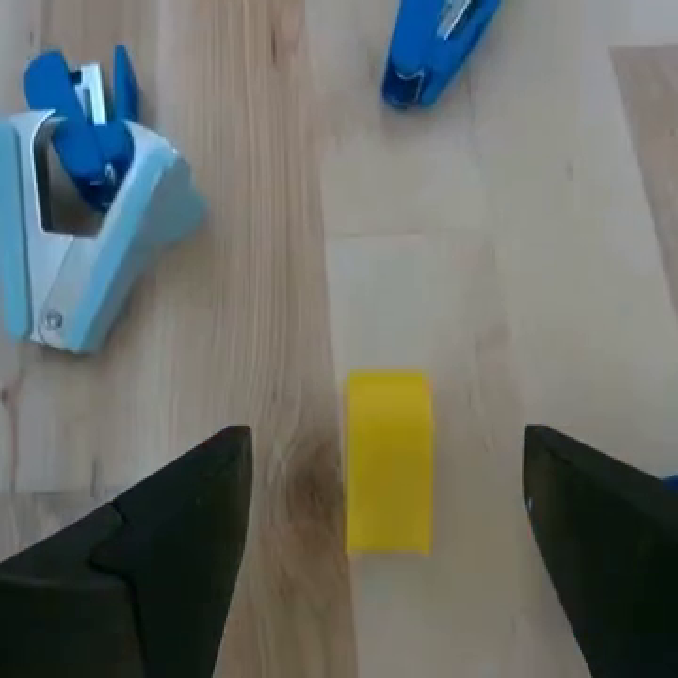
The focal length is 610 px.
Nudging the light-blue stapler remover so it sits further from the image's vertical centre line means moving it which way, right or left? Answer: left
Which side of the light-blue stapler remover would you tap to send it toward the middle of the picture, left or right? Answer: left
